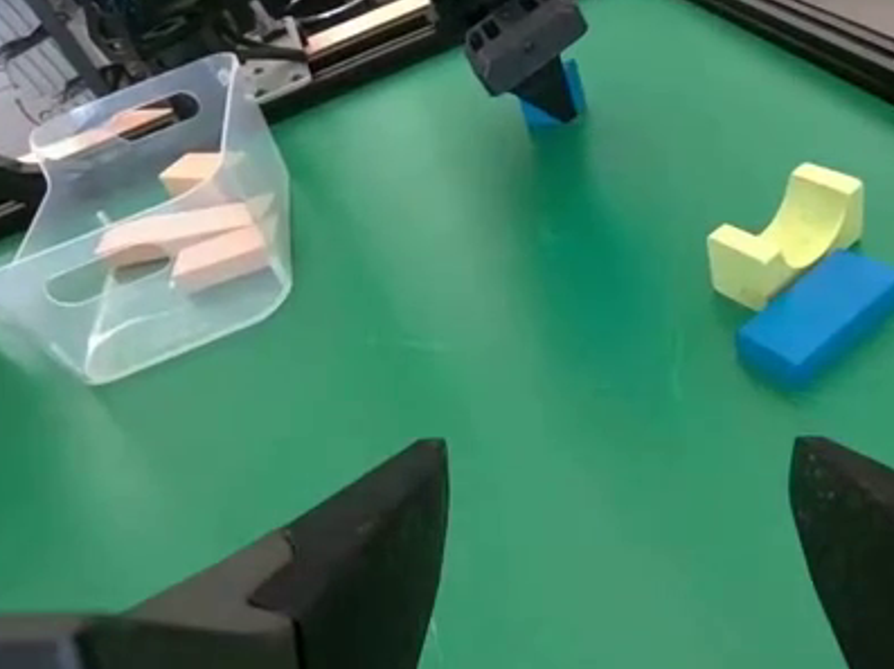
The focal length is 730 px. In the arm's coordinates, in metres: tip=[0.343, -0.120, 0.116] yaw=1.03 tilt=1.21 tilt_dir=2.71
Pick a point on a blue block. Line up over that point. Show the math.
Blue block: pixel (829, 311)
Where the gripper would land: below the image
Offset right in the image: about 0.065 m
Offset up in the image: about 0.134 m
Image right, in the arm's axes = (cos(yaw), sin(yaw)) = (cos(1.03), sin(1.03)) = (0.515, 0.857)
Image up, in the arm's axes = (-sin(yaw), cos(yaw)) = (-0.857, 0.515)
Move = offset right * image right + offset up * image up = 0.065 * (0.515, 0.857) + 0.134 * (-0.857, 0.515) = (-0.081, 0.125) m
New position = tip + move = (0.343, -0.120) + (-0.081, 0.125) = (0.262, 0.005) m
Length of the move = sqrt((-0.081)^2 + 0.125^2) = 0.149 m
Lined up to begin with (within 0.02 m)? 0.149 >= 0.02, so no
